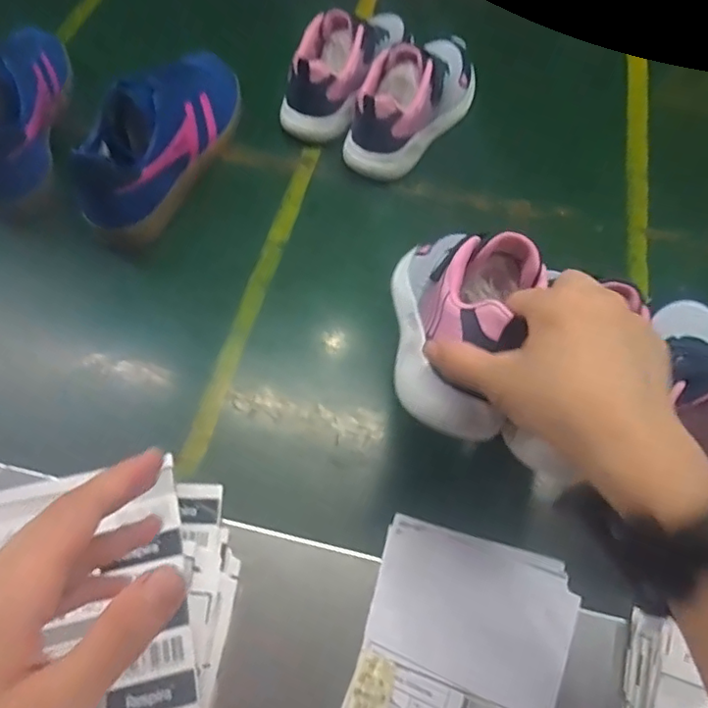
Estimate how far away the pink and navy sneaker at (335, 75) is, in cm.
63.4
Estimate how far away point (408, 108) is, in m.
0.591
